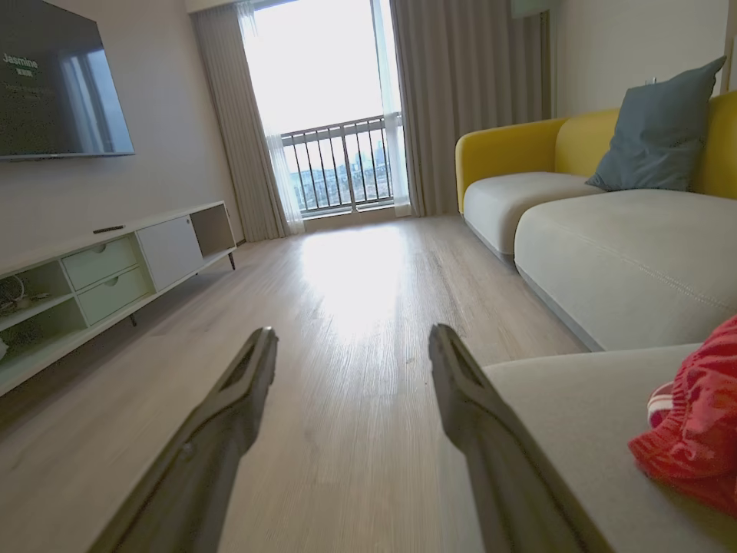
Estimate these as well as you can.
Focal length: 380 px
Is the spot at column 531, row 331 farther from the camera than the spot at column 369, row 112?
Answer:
nope
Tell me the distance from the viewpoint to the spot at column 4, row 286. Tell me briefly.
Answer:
The camera is 4.1ft from the spot at column 4, row 286.
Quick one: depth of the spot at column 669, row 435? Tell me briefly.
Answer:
The spot at column 669, row 435 sits about 0.9ft away.
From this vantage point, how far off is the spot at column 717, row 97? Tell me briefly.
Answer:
It's 4.1ft away.
